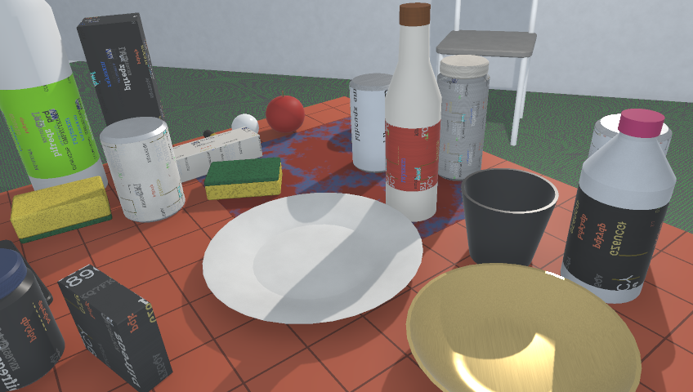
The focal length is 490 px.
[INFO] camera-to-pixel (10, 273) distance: 35.8 cm.
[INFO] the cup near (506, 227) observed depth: 44.5 cm.
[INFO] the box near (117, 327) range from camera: 34.0 cm.
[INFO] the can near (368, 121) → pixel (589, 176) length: 29.9 cm.
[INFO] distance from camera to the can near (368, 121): 63.8 cm.
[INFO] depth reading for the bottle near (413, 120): 50.7 cm.
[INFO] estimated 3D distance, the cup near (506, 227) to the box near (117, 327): 32.6 cm.
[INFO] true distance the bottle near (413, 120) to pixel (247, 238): 21.7 cm.
